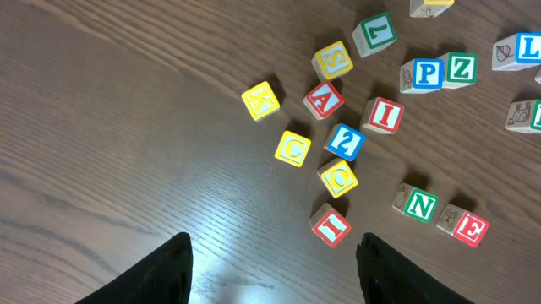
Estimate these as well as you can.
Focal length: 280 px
Prompt: From the camera's angle, does the yellow block located at (x=259, y=100) head right if it's pushed at the blue-lettered cube located at (x=344, y=142)?
Response: yes

Prompt: Seen by the camera, which item is not farther left, the green-R wooden cube located at (x=461, y=62) or the yellow block located at (x=259, y=100)?
Response: the green-R wooden cube

Prompt: Sliding the green-R wooden cube located at (x=461, y=62) straight sideways out of the frame, which way is the longer trip, right or left?
Response: left

